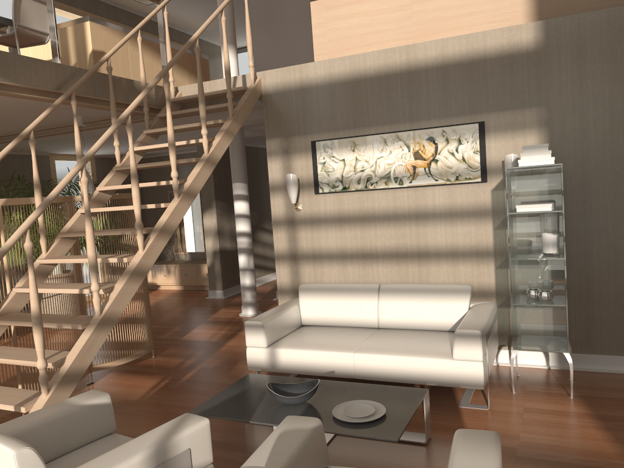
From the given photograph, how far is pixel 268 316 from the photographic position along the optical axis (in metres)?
4.26

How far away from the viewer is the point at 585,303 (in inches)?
164

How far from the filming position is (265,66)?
30.0 feet

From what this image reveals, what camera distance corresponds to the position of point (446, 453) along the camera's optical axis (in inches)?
121

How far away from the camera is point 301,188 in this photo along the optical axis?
508 centimetres

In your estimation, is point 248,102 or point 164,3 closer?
point 248,102

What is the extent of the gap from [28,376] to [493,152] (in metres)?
4.63

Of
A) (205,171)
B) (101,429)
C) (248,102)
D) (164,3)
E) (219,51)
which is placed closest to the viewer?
(101,429)

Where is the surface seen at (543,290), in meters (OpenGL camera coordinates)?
(1.66, -0.41, -3.87)

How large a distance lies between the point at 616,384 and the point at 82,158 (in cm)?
392

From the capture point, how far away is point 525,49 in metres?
4.17

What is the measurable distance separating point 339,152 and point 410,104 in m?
0.75

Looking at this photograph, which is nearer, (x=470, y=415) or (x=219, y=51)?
(x=470, y=415)

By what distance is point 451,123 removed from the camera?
4452mm

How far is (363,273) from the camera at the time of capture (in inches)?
193

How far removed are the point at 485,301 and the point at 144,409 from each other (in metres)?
2.83

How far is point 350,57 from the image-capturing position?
4.75 m

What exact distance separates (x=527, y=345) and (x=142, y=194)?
7.97 meters

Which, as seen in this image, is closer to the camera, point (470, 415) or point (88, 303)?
point (470, 415)

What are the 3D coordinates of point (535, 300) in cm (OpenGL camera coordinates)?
(159, -47, -384)

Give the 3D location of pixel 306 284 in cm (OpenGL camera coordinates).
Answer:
(-5, -44, -470)

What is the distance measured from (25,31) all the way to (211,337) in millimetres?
3518

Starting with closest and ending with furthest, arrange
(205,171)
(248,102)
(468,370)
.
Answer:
(468,370)
(205,171)
(248,102)
